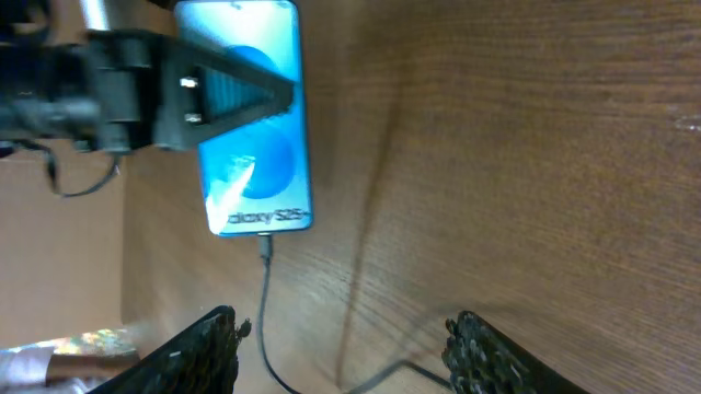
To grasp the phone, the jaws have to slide left.
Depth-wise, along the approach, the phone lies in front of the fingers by 152 mm.
